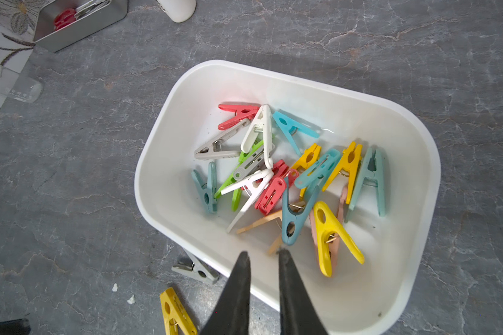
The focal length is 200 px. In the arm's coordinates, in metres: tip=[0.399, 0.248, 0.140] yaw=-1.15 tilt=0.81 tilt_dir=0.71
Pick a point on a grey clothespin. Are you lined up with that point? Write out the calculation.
Grey clothespin: at (198, 271)
Going straight down, the gripper lands at: (292, 242)
Offset right in the image ≈ -0.107 m
Offset up in the image ≈ -0.033 m
Image right, in the arm's axes = (cos(yaw), sin(yaw)) = (cos(-1.15), sin(-1.15)) = (0.408, -0.913)
Image up, in the arm's axes = (-sin(yaw), cos(yaw)) = (0.913, 0.408)
Move = offset right × image right + offset up × image up = -0.107 × (0.408, -0.913) + (-0.033) × (0.913, 0.408) = (-0.074, 0.084) m
New position = tip + move = (0.399, 0.248) + (-0.074, 0.084) = (0.325, 0.332) m
Distance to move = √((-0.074)² + 0.084²) = 0.112 m
Lined up (within 0.02 m)? 0.112 ≥ 0.02, so no
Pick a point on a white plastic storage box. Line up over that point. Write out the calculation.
White plastic storage box: at (359, 300)
Going straight down, the gripper lands at: (292, 242)
Offset right in the image ≈ 0.050 m
Offset up in the image ≈ -0.037 m
Image right, in the arm's axes = (cos(yaw), sin(yaw)) = (cos(-1.15), sin(-1.15)) = (0.408, -0.913)
Image up, in the arm's axes = (-sin(yaw), cos(yaw)) = (0.913, 0.408)
Move = offset right × image right + offset up × image up = 0.050 × (0.408, -0.913) + (-0.037) × (0.913, 0.408) = (-0.013, -0.061) m
New position = tip + move = (0.399, 0.248) + (-0.013, -0.061) = (0.386, 0.187) m
Distance to move = √((-0.013)² + (-0.061)²) = 0.062 m
Already lined up (within 0.02 m)? 0.062 ≥ 0.02, so no
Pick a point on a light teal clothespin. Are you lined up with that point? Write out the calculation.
Light teal clothespin: at (371, 172)
Going straight down, the gripper lands at: (292, 242)
Offset right in the image ≈ 0.075 m
Offset up in the image ≈ 0.057 m
Image right, in the arm's axes = (cos(yaw), sin(yaw)) = (cos(-1.15), sin(-1.15)) = (0.408, -0.913)
Image up, in the arm's axes = (-sin(yaw), cos(yaw)) = (0.913, 0.408)
Move = offset right × image right + offset up × image up = 0.075 × (0.408, -0.913) + 0.057 × (0.913, 0.408) = (0.083, -0.045) m
New position = tip + move = (0.399, 0.248) + (0.083, -0.045) = (0.482, 0.203) m
Distance to move = √(0.083² + (-0.045)²) = 0.094 m
Lined up (within 0.02 m)? 0.094 ≥ 0.02, so no
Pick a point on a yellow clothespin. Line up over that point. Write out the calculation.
Yellow clothespin: at (176, 316)
Going straight down, the gripper lands at: (292, 242)
Offset right in the image ≈ -0.130 m
Offset up in the image ≈ -0.074 m
Image right, in the arm's axes = (cos(yaw), sin(yaw)) = (cos(-1.15), sin(-1.15)) = (0.408, -0.913)
Image up, in the arm's axes = (-sin(yaw), cos(yaw)) = (0.913, 0.408)
Move = offset right × image right + offset up × image up = -0.130 × (0.408, -0.913) + (-0.074) × (0.913, 0.408) = (-0.121, 0.088) m
New position = tip + move = (0.399, 0.248) + (-0.121, 0.088) = (0.278, 0.336) m
Distance to move = √((-0.121)² + 0.088²) = 0.150 m
Already lined up (within 0.02 m)? 0.150 ≥ 0.02, so no
